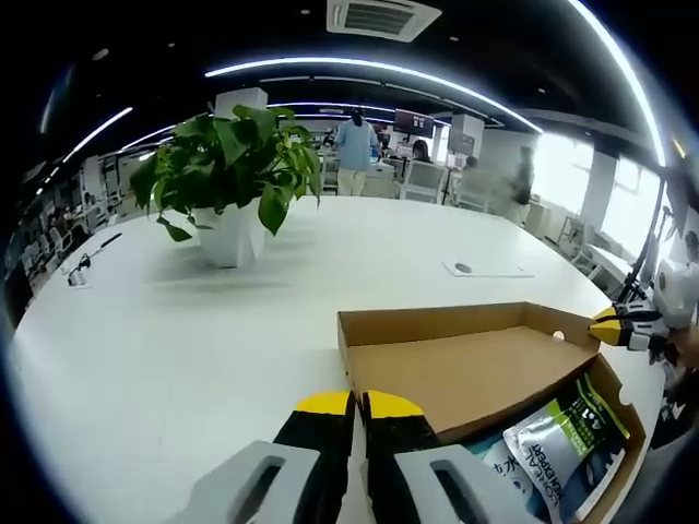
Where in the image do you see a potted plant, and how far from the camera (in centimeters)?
(227, 181), 26.8 centimeters

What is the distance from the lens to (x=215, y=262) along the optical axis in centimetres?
38.4

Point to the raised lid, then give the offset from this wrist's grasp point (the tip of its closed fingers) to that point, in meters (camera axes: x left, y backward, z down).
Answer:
[460, 365], offset (-0.104, -0.083, 0.031)

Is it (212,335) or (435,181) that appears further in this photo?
(435,181)

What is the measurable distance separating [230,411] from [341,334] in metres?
0.14

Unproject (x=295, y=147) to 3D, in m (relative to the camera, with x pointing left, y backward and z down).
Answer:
(0.115, -0.344, -0.243)

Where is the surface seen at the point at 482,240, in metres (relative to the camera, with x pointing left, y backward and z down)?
(-0.390, -0.654, -0.141)

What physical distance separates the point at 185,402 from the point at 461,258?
59.1 centimetres

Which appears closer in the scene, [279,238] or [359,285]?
[359,285]

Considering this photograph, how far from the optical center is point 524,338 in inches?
9.87

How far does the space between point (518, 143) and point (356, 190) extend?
4486 mm

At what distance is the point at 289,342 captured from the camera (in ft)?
0.88

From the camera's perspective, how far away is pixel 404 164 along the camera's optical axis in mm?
2639

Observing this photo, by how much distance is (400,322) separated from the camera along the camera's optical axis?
257mm

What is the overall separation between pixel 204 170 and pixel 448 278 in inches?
18.03

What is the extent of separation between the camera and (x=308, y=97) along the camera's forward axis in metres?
4.31

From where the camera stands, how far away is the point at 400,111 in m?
2.35

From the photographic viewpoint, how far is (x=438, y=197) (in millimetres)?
2372

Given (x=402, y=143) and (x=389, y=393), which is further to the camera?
(x=402, y=143)
